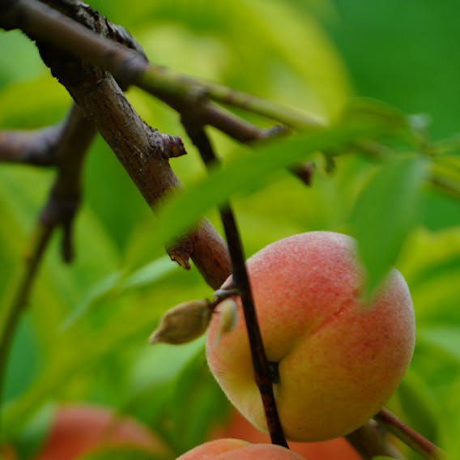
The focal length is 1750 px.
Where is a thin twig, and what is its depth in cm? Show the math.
Location: (243, 293)
Opposite edges: (197, 124), (282, 444)
Size in the image = sqrt((282 - 197)**2 + (444 - 124)**2) = 331 px
Actual size ~ 8.9 cm
Depth = focal length * actual size / size in the image = 1750 * 8.9 / 331 = 47.1 cm
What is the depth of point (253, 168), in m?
0.412
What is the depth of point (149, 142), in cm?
49.5
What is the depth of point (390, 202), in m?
0.405
